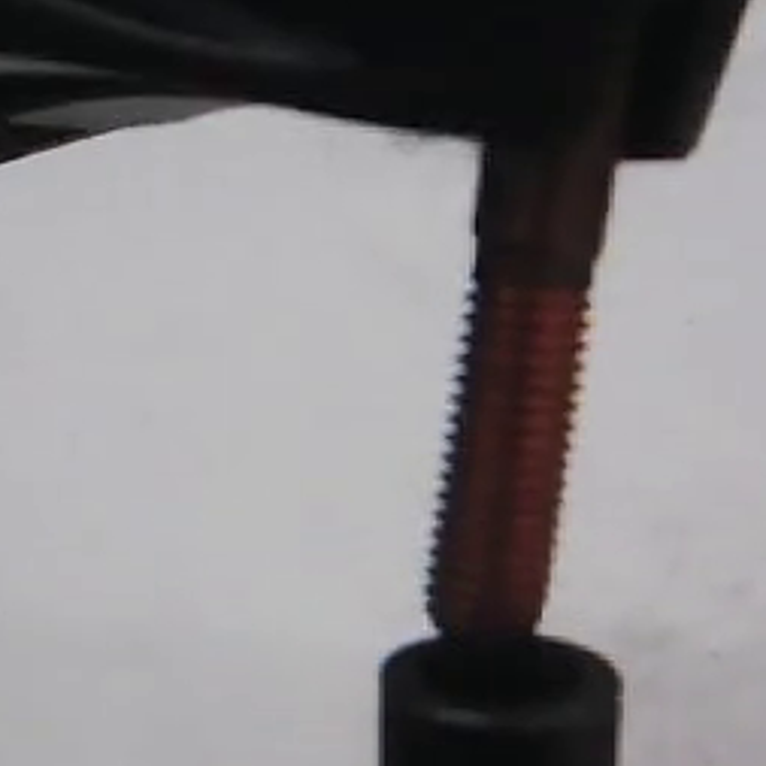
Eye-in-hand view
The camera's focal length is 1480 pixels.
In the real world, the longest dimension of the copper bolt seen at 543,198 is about 3.5 cm.
